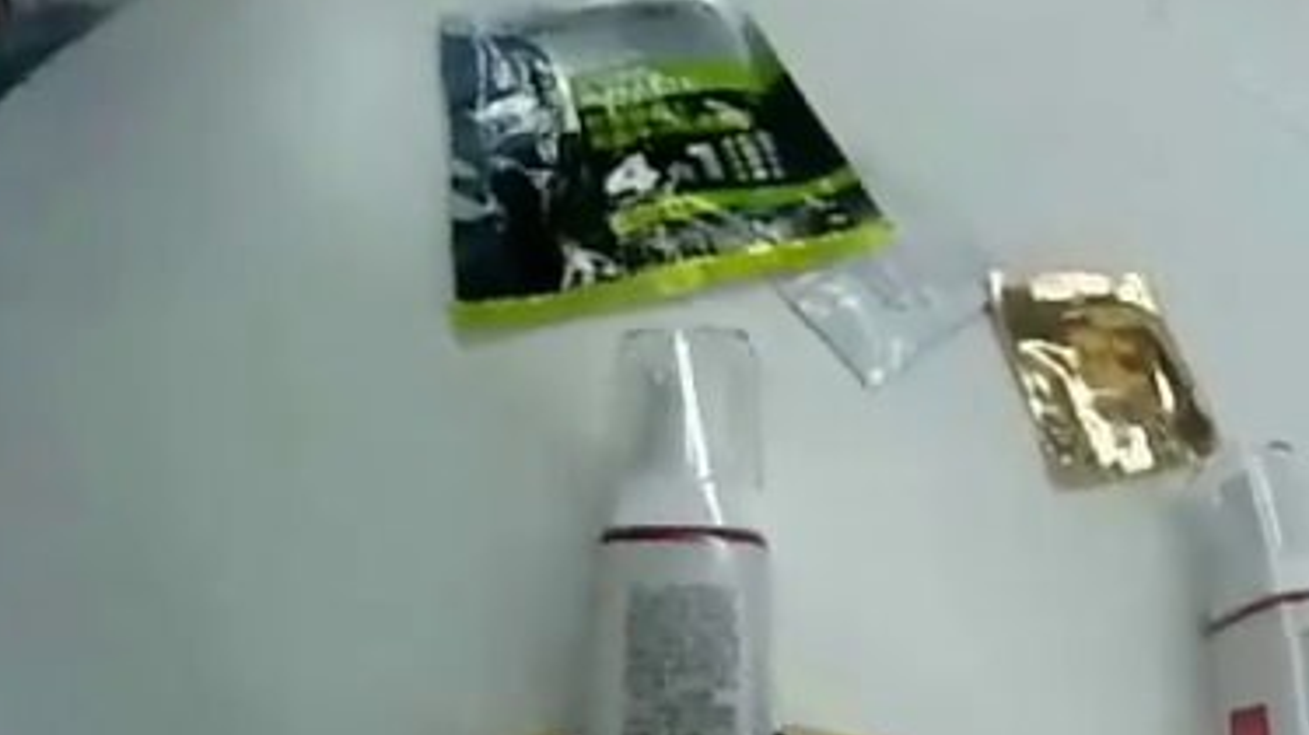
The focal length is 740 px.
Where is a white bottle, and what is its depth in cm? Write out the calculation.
Location: (680, 656)
Opposite edges: (597, 677), (769, 679)
Size in pixels = √((769 - 597)² + (679 - 677)²) = 172 px
Real size ≈ 2.6 cm
Distance = focal length × real size / size in pixels = 740 × 2.6 / 172 = 11.2 cm
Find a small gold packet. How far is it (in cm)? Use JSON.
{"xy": [1118, 411], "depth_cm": 17.6}
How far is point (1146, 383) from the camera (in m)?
0.181
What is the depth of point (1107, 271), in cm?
20.3
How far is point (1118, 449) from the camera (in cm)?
17.1
